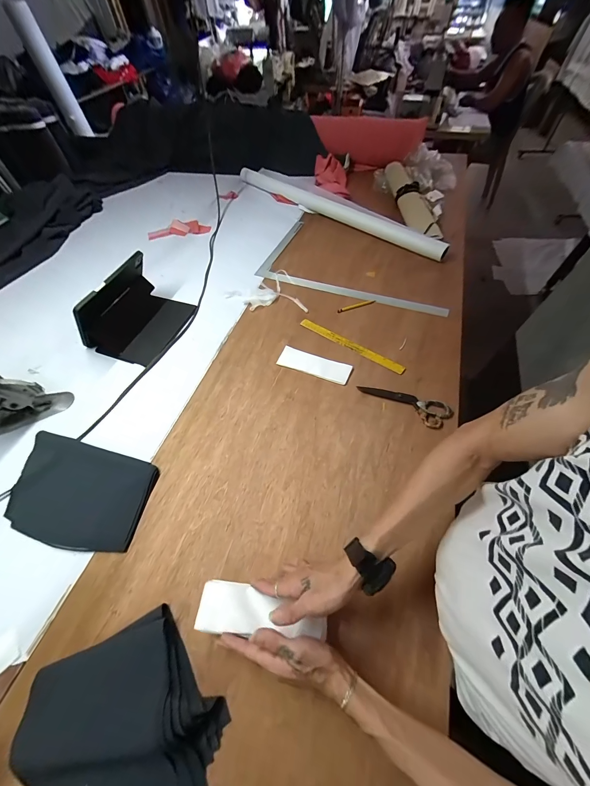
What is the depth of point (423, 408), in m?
0.627
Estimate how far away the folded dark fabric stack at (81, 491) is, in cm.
57.4
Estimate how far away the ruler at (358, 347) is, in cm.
74.7
